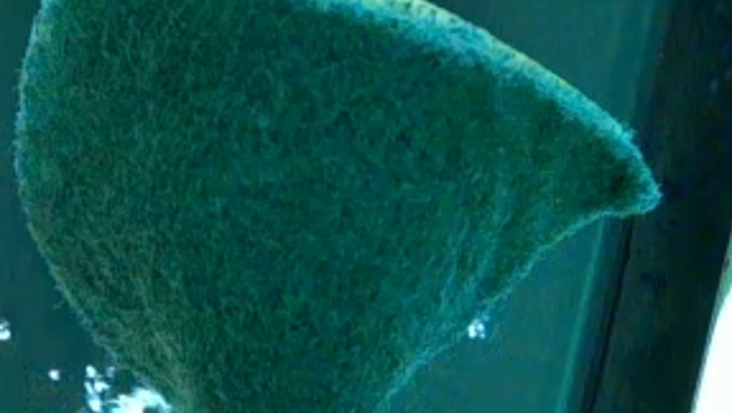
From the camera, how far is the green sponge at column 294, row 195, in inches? ~2.8 in
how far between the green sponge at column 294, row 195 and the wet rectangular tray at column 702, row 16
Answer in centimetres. ~18.4 cm
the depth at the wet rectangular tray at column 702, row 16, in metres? ~0.222 m
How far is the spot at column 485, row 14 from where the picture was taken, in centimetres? ~22.2 cm
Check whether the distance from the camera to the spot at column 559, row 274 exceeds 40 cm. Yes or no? no
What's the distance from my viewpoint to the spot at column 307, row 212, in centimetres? ~7.2 cm
